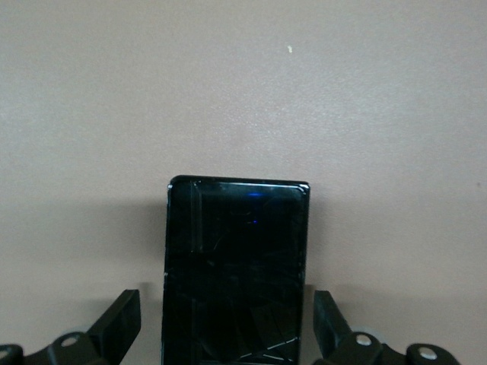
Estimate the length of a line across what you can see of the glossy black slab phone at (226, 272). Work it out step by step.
True size ≈ 6.8 cm
Edge pixels: (165, 269), (303, 276)
Size in the image = √((303 − 165)² + (276 − 269)²) = 138 px
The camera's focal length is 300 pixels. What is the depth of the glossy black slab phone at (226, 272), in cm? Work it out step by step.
Depth = focal length × true size / size in the image = 300 × 6.8 / 138 = 14.8 cm
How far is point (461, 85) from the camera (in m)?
0.15
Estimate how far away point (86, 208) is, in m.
0.16
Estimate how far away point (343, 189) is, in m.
0.15
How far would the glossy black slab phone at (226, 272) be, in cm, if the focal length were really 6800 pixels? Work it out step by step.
Depth = focal length × true size / size in the image = 6800 × 6.8 / 138 = 335.1 cm
